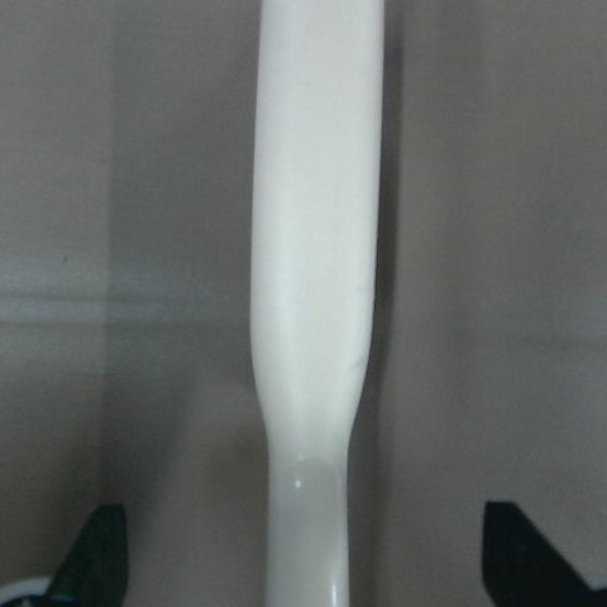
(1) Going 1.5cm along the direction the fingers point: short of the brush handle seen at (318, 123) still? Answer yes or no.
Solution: yes
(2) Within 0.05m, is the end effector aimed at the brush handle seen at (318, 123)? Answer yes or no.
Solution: no
